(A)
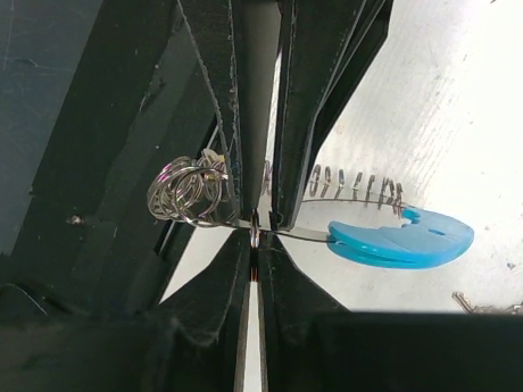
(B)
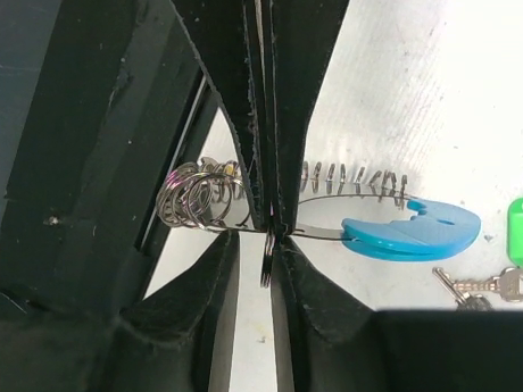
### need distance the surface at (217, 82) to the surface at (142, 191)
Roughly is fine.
288 millimeters

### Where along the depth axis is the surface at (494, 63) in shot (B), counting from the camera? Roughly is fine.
303 millimeters

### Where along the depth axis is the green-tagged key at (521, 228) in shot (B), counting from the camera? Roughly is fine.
311 millimeters

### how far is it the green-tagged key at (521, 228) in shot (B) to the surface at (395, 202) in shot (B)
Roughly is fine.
88 millimeters

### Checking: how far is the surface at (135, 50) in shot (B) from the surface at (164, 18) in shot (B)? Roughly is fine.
34 millimeters

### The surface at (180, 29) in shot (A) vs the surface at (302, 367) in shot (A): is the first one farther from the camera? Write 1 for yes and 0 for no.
1

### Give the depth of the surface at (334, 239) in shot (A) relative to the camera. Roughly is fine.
149 millimeters

